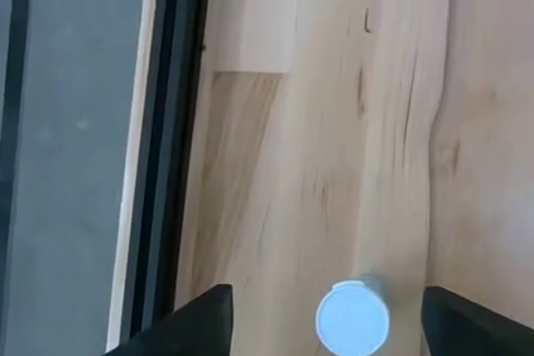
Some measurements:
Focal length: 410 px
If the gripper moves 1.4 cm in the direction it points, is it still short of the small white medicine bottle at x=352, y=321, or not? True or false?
True
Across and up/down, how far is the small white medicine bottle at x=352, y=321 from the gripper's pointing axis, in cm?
1.1 to the right, 2.3 down
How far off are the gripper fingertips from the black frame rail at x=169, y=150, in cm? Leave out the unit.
13.5
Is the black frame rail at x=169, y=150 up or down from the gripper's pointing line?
up
